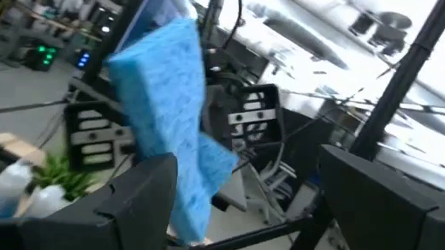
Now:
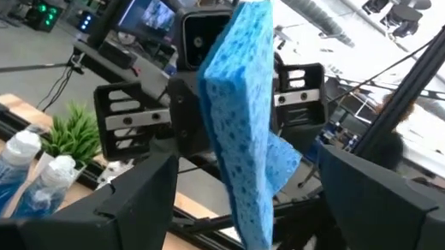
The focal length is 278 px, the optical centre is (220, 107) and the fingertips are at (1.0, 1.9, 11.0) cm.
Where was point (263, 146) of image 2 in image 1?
[192, 143]
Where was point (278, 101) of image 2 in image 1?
[235, 119]
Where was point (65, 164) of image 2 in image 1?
[54, 192]
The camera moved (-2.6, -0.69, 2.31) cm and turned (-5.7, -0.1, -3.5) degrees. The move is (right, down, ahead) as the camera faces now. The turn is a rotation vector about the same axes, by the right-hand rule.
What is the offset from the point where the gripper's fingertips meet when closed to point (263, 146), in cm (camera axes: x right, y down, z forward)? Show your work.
Match in image 1: (192, 143)
Lens distortion: small
Corrected for the turn = (192, 143) rotated by (5.7, 0.1, 3.5) degrees = (191, 113)
Disparity in x = 191 - 263 = -72 px
Pixels from centre = 191 - 220 = -29 px
Depth = (focal length × move right - pixels from centre × move ahead) / disparity = (278 × (-2.6) - (-29) × 2.31) / (-72) = (-722.8 - (-66.99)) / (-72) = -655.81 / (-72) = 9.1 cm
Right of the camera = (x - centre x) × depth / focal length = (263 - 220) × 9.1 / 278 = 1.4 cm
Down from the camera = (y - centre y) × depth / focal length = (146 - 107) × 9.1 / 278 = 1.3 cm
From the fingertips = (right, down, depth) - fingertips = (1.4, 1.3, 9.1) - (1.0, 1.9, 11.0) = (0.4, -0.6, -1.9) cm
If I closed now, would that point be between the fingertips? maybe
